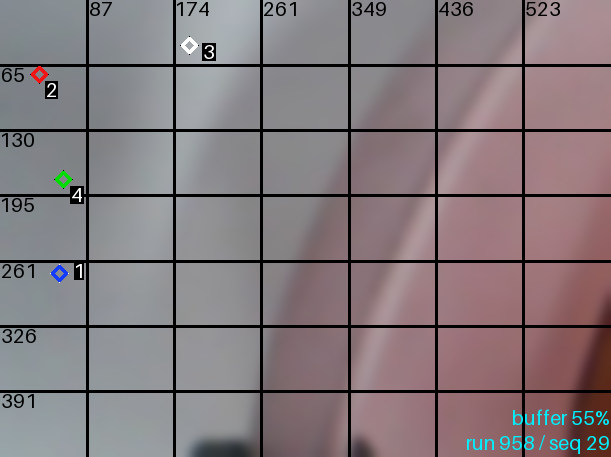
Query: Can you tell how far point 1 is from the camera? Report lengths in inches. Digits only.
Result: 7.7
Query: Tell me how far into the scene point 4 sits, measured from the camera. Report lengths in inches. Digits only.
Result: 7.6
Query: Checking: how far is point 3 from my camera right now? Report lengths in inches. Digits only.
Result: 8.0
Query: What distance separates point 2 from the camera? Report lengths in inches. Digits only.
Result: 7.4
